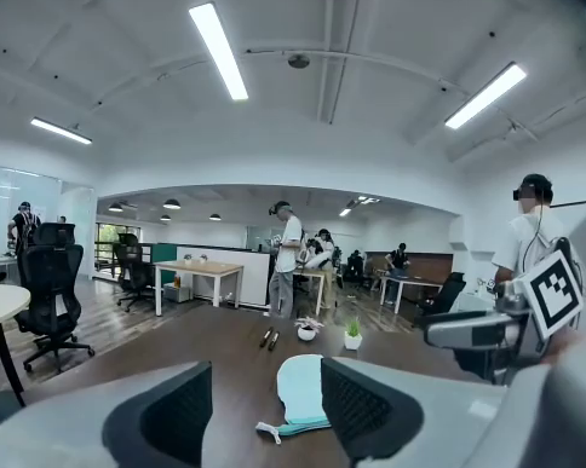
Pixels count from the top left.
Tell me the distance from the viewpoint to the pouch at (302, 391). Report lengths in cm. 29.7 cm
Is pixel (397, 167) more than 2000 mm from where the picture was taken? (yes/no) yes
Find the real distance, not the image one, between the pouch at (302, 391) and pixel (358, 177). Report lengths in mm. 3107 mm
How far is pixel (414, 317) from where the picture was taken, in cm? 297.3 cm
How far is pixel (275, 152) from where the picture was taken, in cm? 300.5 cm
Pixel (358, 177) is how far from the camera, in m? 2.946 m
